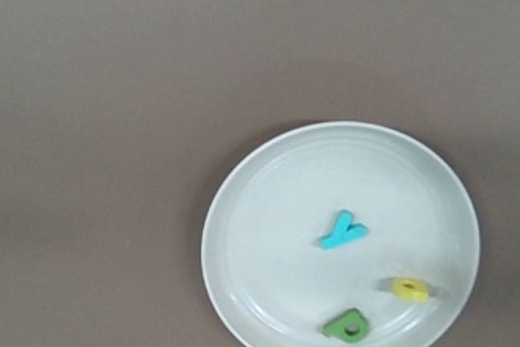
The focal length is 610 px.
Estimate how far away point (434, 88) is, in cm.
41.7
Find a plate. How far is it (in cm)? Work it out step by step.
Position in the image: (275, 284)
Edge pixels: (201, 249), (478, 249)
Size in the image = 478 − 201 = 277 px
True size ≈ 19.8 cm
Distance = focal length × true size / size in the image = 610 × 19.8 / 277 = 43.6 cm
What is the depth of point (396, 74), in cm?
41.5
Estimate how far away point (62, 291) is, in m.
0.484
